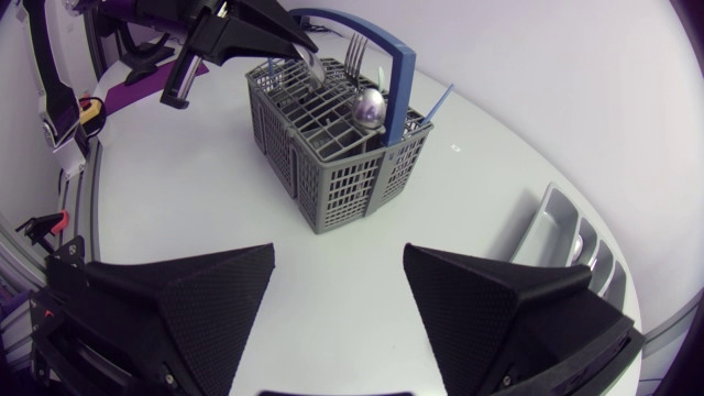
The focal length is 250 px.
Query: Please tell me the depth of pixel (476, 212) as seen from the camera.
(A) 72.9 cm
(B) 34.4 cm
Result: (B) 34.4 cm
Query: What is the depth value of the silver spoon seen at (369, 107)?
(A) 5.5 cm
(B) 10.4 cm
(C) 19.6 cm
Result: (C) 19.6 cm
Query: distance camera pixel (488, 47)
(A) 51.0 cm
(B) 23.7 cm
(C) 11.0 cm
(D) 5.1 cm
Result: (A) 51.0 cm
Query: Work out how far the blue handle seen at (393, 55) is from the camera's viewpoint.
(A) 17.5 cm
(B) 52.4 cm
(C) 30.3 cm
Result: (A) 17.5 cm
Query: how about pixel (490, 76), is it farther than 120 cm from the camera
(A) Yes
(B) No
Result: (B) No
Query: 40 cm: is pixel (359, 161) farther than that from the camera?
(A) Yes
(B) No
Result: (B) No
